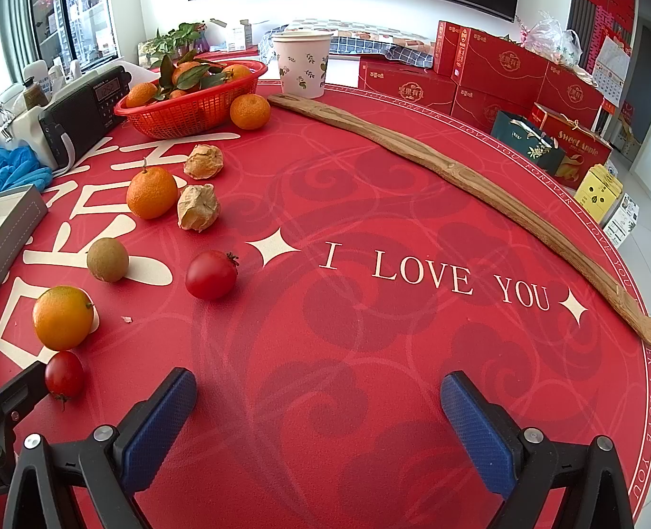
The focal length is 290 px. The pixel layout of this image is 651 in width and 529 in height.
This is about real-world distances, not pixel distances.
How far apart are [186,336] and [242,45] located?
5.830ft

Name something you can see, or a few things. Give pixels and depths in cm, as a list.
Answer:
- tomatoes (211, 274): 12.3 cm
- rough-grained wooden back scratcher (457, 177): 19.9 cm

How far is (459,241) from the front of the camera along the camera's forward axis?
16.6cm

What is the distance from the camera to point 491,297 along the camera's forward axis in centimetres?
14.0

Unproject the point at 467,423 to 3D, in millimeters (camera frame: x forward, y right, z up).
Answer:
(81, 49, -53)

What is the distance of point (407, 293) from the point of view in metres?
0.140

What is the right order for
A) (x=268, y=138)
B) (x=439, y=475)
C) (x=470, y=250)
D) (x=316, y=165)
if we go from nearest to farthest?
(x=439, y=475), (x=470, y=250), (x=316, y=165), (x=268, y=138)

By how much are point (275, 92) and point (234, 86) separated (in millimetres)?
134

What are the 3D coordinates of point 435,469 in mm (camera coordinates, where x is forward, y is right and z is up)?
(87, 44, -79)

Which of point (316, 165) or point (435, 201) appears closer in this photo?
point (435, 201)

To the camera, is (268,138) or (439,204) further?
(268,138)

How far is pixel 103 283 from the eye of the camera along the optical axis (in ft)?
0.452

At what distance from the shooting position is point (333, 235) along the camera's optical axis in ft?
0.537

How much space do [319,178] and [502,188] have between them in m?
0.156

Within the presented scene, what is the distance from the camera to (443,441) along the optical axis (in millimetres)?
95

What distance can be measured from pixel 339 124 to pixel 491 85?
3.851ft

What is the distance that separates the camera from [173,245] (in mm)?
157

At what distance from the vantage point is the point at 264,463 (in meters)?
0.089
